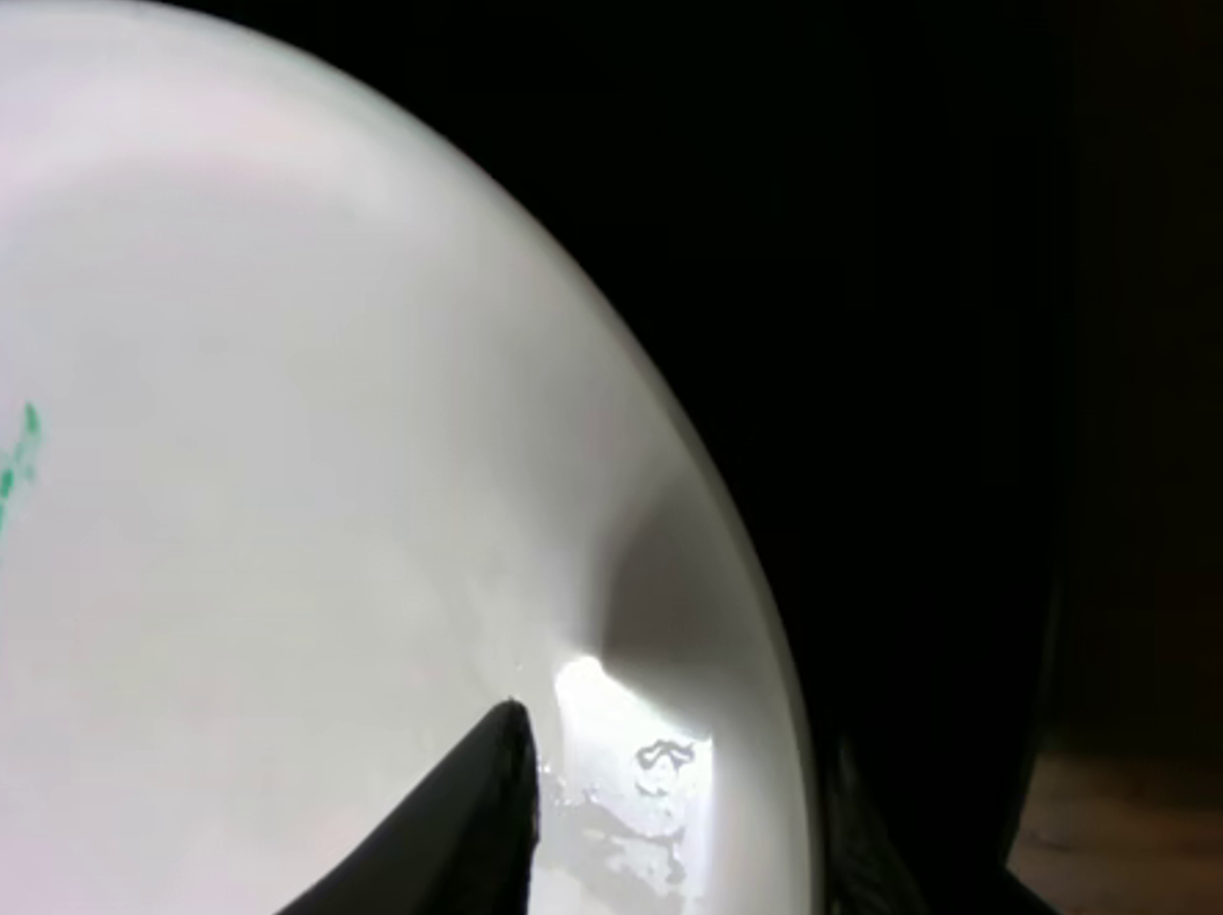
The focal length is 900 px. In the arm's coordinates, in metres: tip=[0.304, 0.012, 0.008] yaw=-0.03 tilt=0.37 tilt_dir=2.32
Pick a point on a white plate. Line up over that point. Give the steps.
White plate: pixel (347, 520)
Where the gripper would land: (688, 721)
Gap right in the picture ≈ -0.049 m
Gap up in the picture ≈ 0.021 m
Picture right, in the arm's axes = (cos(yaw), sin(yaw)) = (cos(-0.03), sin(-0.03)) = (1.000, -0.030)
Picture up, in the arm's axes = (-sin(yaw), cos(yaw)) = (0.030, 1.000)
Move = gap right × picture right + gap up × picture up = -0.049 × (1.000, -0.030) + 0.021 × (0.030, 1.000) = (-0.048, 0.022) m
Target = tip + move = (0.304, 0.012) + (-0.048, 0.022) = (0.256, 0.034) m
Distance to move = √((-0.048)² + 0.022²) = 0.053 m
Already lined up (within 0.02 m)? 0.053 ≥ 0.02, so no
